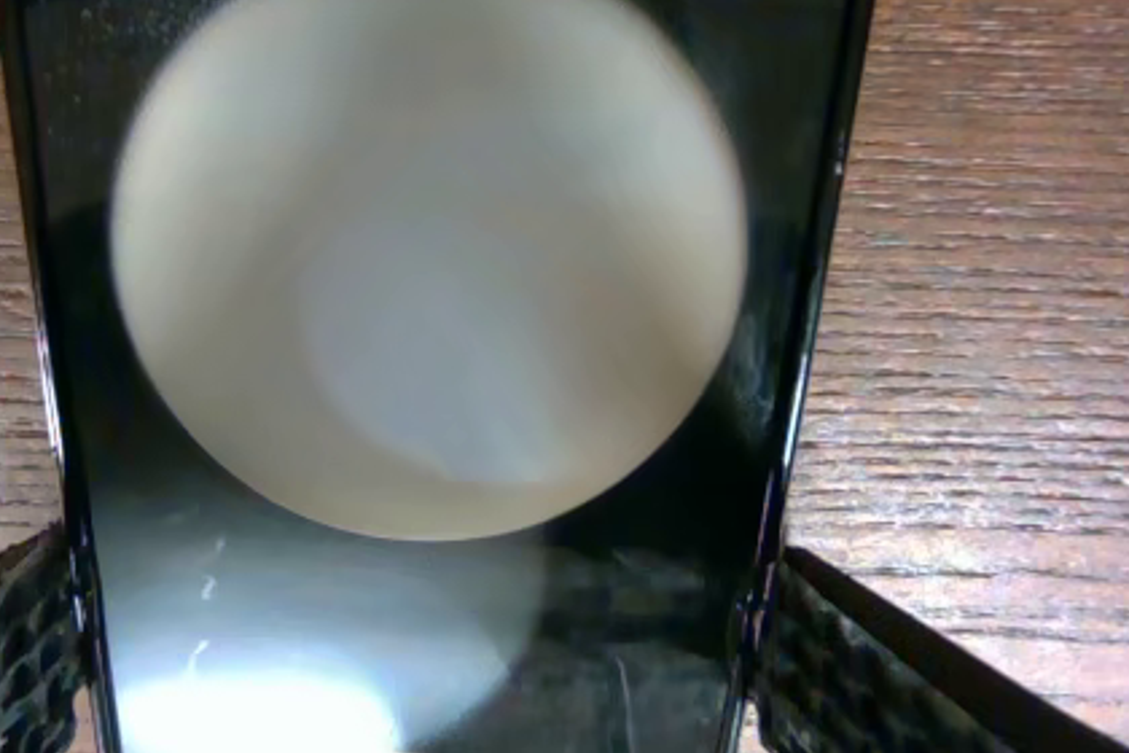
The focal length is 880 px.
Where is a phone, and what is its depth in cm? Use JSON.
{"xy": [307, 638], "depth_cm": 9.7}
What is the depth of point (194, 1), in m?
0.076
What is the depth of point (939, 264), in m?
0.086
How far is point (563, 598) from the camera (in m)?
0.096
